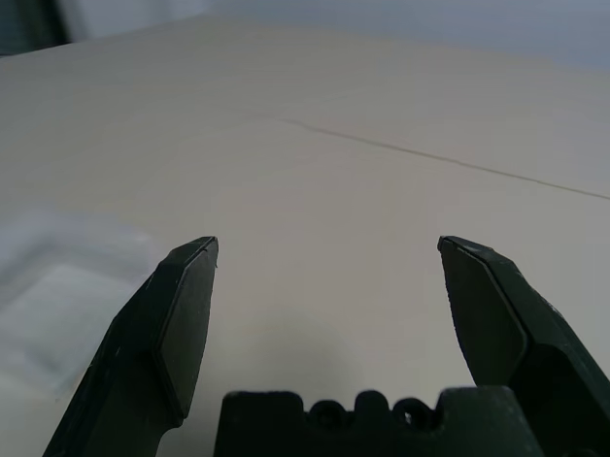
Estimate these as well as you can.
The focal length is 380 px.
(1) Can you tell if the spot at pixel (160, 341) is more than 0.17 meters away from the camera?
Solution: no
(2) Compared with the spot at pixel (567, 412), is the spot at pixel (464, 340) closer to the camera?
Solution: no
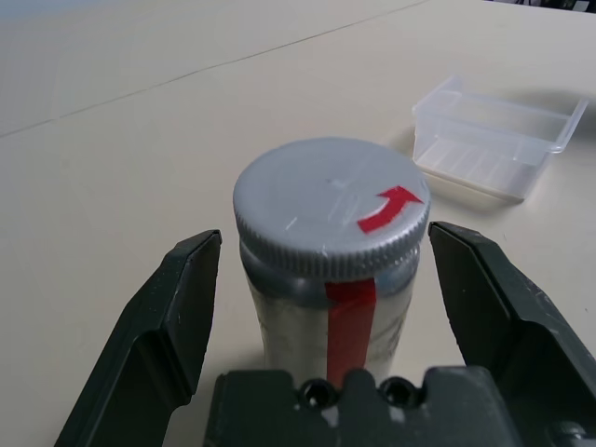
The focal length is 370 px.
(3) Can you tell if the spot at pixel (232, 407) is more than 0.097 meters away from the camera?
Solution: no
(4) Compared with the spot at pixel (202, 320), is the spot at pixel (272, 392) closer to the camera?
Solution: yes
